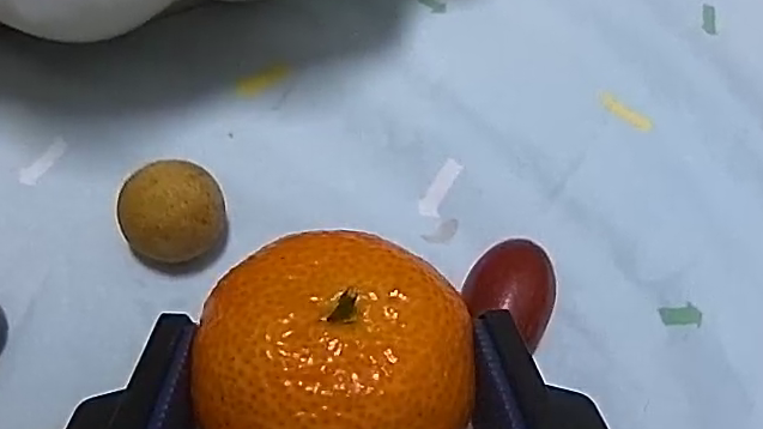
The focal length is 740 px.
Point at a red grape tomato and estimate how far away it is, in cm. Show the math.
Position in the image: (510, 279)
Endpoints: (474, 262), (554, 307)
Apparent size = sqrt((554 - 474)**2 + (307 - 262)**2) = 92 px
Physical size ~ 1.8 cm
Distance = focal length * physical size / apparent size = 740 * 1.8 / 92 = 14.5 cm
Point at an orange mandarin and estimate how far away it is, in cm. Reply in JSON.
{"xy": [332, 370], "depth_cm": 9.6}
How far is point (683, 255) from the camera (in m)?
0.157
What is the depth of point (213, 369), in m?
0.102
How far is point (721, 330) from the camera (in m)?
0.145
